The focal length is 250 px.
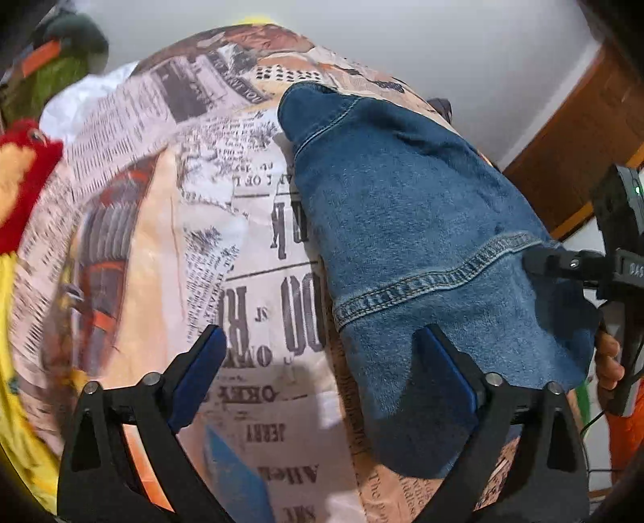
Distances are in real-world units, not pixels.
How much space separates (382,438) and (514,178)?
7.598 feet

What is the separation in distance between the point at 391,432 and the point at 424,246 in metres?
0.110

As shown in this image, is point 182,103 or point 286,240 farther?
point 182,103

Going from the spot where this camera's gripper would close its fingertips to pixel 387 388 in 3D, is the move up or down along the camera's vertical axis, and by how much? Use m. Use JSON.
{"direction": "down", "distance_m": 0.034}

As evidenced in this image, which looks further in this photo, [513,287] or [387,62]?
[387,62]

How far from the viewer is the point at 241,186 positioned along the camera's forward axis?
0.681 ft

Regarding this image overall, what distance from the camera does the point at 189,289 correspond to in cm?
18.4

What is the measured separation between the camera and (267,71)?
327 millimetres

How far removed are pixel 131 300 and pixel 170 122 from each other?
250 millimetres

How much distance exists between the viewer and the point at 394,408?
10.9 cm

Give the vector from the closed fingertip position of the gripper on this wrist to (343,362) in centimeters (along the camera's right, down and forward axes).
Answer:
(1.6, 4.0, 3.7)

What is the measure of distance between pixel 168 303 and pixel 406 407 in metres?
0.189

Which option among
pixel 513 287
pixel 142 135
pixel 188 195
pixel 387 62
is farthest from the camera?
pixel 387 62

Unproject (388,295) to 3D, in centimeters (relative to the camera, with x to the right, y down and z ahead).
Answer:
(3.6, 2.0, 13.1)

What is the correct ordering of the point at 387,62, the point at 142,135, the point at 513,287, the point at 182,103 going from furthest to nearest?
the point at 387,62 > the point at 182,103 > the point at 142,135 > the point at 513,287

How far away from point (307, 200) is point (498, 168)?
7.862ft

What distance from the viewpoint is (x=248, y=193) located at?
0.680 feet

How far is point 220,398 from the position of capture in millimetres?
147

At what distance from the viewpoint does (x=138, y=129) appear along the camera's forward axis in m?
0.236

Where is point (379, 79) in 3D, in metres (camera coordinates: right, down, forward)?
(0.139, -0.437, 0.475)

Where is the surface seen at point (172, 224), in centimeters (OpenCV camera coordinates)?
(-13.5, -3.1, 19.3)

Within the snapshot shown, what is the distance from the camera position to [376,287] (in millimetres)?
135

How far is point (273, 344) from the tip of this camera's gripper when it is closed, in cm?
5.9

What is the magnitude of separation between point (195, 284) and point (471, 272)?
0.202m

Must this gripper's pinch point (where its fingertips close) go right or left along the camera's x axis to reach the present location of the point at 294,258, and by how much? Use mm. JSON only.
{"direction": "left", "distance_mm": 22}

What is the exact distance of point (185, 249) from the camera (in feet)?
0.632

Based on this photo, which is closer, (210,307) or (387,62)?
(210,307)
